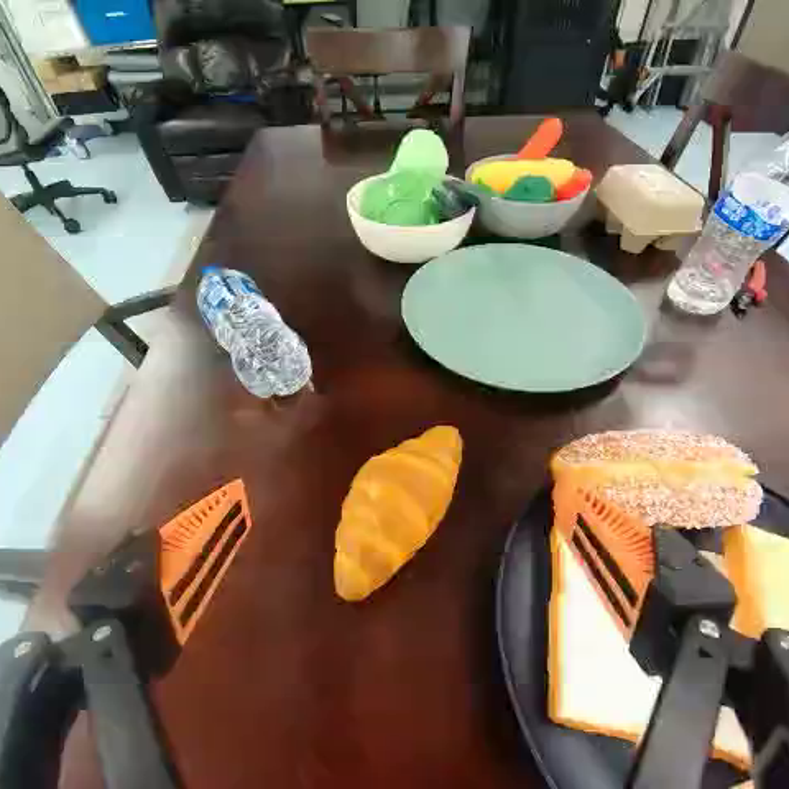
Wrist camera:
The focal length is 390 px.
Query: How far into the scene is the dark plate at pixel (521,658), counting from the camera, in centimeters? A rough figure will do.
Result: 22
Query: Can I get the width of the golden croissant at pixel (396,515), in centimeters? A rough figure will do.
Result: 6
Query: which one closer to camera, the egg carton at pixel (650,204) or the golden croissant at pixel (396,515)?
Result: golden croissant
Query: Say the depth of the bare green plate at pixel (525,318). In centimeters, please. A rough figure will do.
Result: 42
